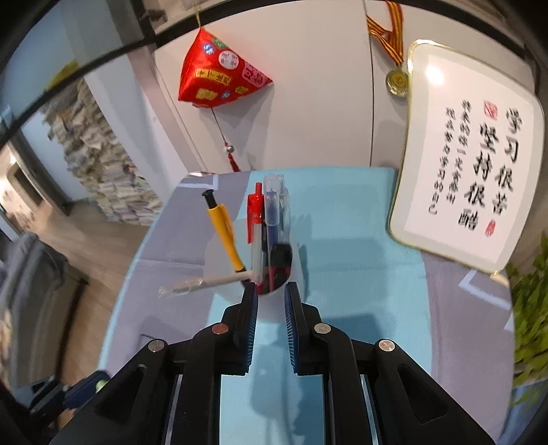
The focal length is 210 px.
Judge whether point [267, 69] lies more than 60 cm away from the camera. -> No.
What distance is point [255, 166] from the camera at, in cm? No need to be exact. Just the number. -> 63
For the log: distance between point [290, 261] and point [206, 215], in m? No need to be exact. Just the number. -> 0.23
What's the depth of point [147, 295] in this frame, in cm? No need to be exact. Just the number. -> 26
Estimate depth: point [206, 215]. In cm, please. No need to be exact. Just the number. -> 33
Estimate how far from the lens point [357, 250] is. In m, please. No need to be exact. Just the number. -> 0.24
